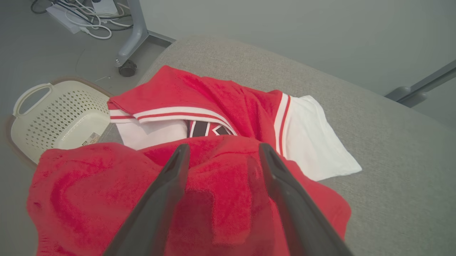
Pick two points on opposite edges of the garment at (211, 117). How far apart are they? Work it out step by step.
Actual span ≈ 29.0 cm
Edges: (109, 100), (338, 140)
Span in the image = √((338 - 109)² + (140 - 100)²) = 232 px
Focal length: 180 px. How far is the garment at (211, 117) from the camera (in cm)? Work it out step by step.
Distance from the camera = focal length × actual span / span in the image = 180 × 29.0 / 232 = 22.5 cm
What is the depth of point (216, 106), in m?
0.195
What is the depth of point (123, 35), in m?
0.737
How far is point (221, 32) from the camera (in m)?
0.581
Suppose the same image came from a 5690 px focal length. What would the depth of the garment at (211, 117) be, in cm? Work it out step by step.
Distance from the camera = focal length × actual span / span in the image = 5690 × 29.0 / 232 = 711.2 cm
